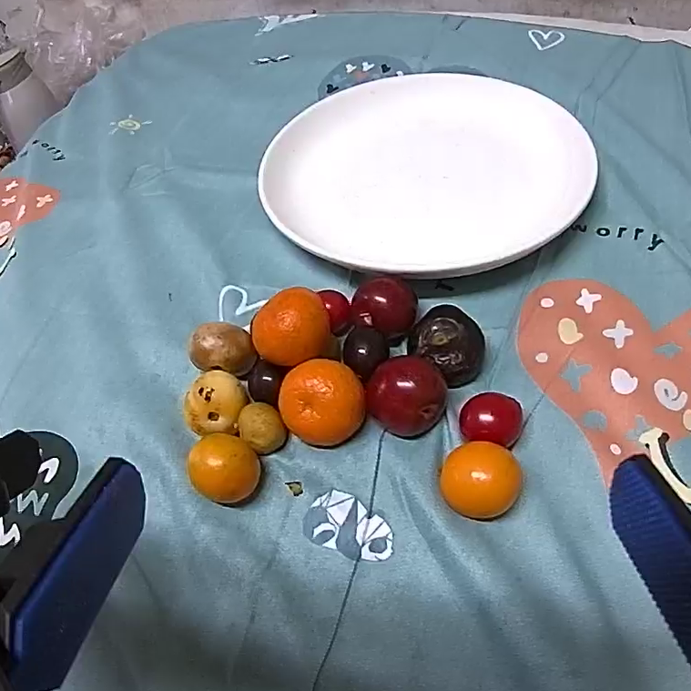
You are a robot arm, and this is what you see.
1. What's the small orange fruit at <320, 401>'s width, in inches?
1.8 in
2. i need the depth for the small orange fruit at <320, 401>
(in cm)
27.9 cm
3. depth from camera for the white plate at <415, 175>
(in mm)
433 mm
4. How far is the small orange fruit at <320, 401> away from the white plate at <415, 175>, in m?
0.223 m
